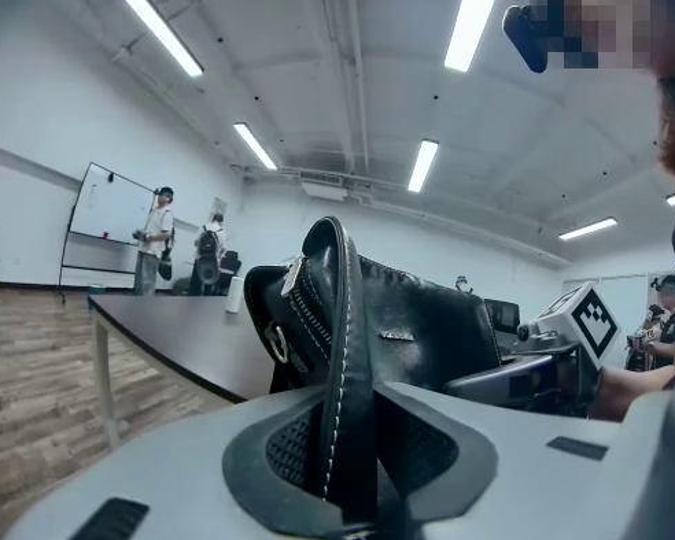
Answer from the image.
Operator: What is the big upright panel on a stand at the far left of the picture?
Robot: A whiteboard
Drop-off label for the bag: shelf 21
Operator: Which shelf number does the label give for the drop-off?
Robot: The label says shelf 21.
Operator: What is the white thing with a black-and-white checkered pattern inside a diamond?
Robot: A cube-like block with a printed marker
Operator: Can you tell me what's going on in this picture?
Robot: A gripper holds the strap of a black leather-look bag near a dark-topped table, in a white-walled room with several people in the background.
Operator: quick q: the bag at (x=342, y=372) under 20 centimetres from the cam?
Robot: yes
